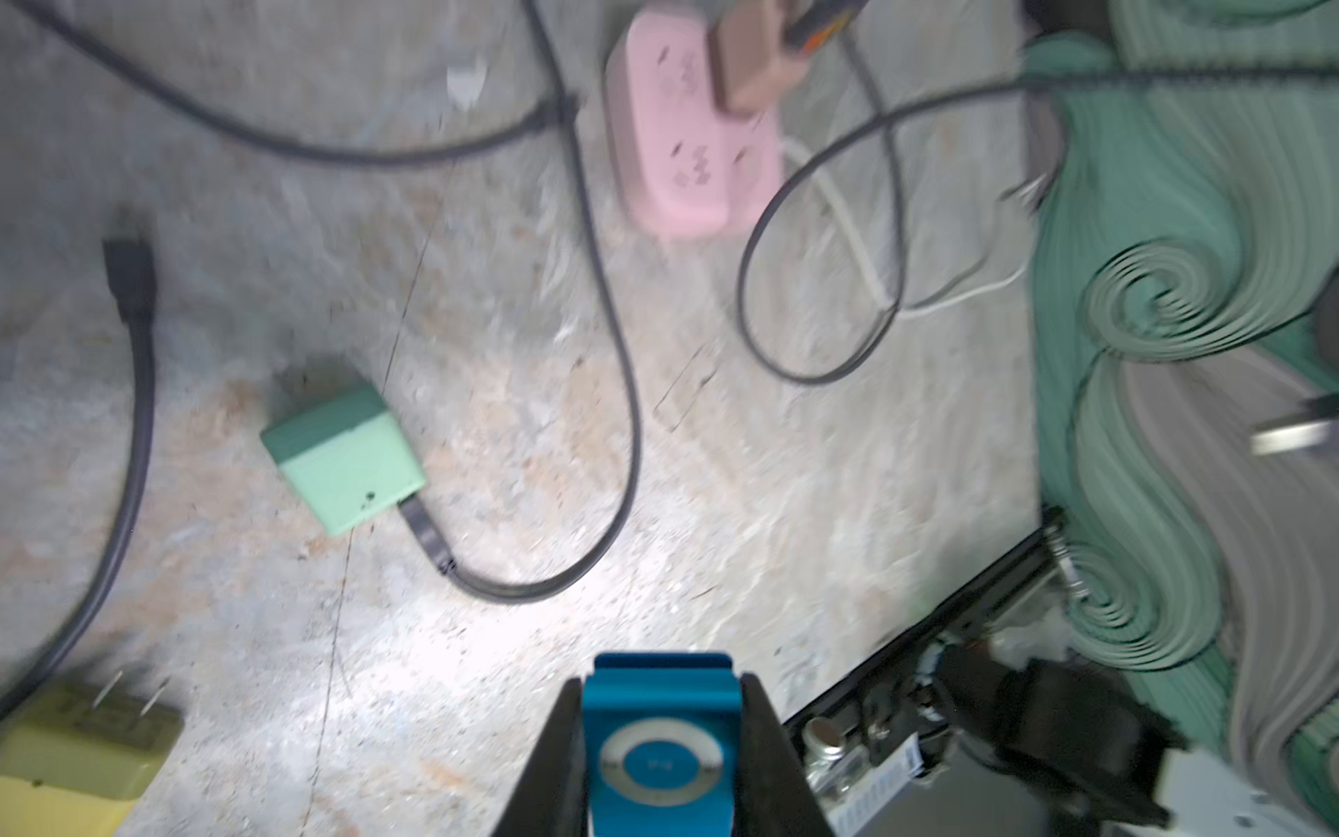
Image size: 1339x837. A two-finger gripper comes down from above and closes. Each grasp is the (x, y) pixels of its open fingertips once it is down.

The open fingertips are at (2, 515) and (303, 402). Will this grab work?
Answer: No

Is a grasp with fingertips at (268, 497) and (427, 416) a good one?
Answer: Yes

